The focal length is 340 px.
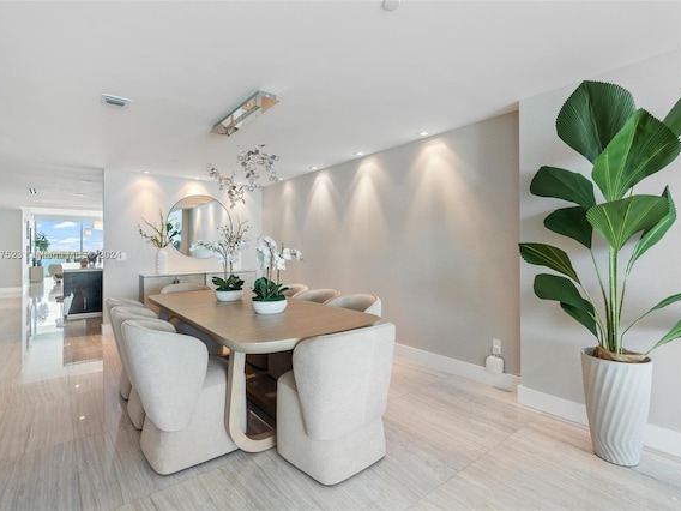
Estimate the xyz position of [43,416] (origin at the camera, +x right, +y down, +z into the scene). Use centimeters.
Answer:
(-219, 119, 261)

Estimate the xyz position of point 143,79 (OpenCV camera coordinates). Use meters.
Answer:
(-1.36, -1.22, 2.43)

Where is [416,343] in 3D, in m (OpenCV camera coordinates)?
(0.85, 0.99, 3.81)

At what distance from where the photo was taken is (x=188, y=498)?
1725 mm

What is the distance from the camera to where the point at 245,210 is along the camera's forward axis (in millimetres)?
6365

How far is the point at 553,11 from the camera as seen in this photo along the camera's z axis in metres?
1.71

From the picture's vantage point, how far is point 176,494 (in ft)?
5.75

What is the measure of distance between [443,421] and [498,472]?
23.2 inches

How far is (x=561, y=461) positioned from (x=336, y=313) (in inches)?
64.8

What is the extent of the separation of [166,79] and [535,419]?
360cm

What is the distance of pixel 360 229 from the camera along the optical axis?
14.8ft

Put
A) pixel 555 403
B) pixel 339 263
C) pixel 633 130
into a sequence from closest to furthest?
pixel 633 130
pixel 555 403
pixel 339 263

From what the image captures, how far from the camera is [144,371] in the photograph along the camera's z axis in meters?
1.75

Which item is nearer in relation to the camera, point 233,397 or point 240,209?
point 233,397

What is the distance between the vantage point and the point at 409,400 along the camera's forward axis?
286cm

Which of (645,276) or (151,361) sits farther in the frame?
(645,276)

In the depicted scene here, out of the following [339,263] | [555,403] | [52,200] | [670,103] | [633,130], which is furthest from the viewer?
[52,200]

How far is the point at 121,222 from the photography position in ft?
17.3

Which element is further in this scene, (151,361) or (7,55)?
(7,55)

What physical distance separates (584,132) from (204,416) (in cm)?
281

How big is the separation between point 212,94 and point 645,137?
9.14 feet

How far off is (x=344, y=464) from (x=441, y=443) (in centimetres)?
74

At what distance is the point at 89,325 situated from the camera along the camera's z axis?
575 centimetres
